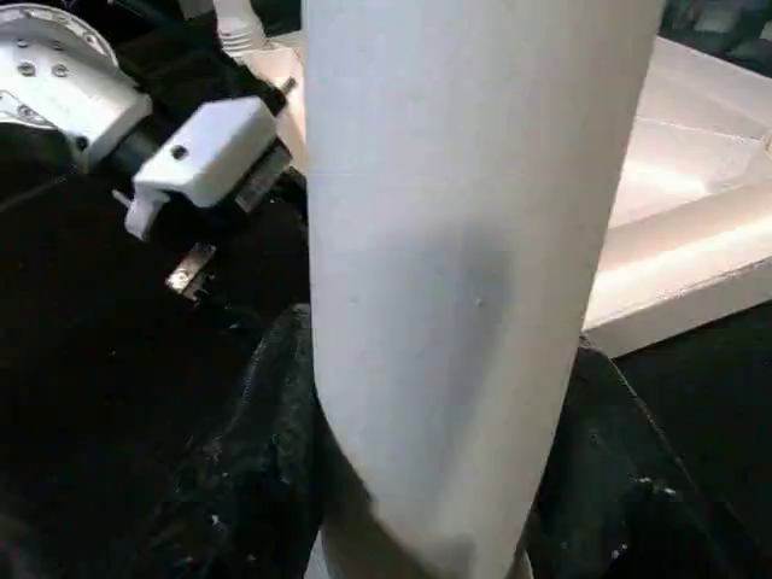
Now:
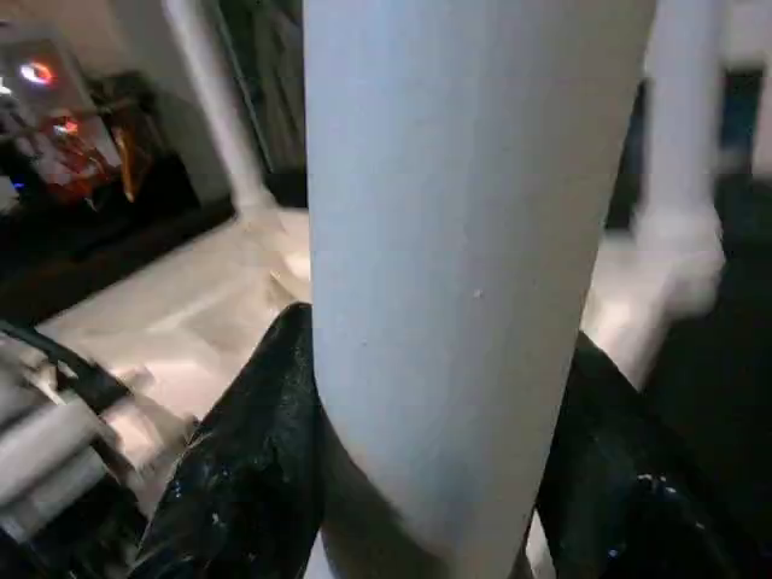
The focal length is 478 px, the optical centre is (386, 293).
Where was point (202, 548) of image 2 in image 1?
on the gripper
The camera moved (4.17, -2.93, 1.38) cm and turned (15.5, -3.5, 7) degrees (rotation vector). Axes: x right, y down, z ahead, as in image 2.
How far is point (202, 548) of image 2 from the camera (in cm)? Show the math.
Same point in image 1: it moves with the camera, so can't triangulate
Depth ≈ 4.8 cm
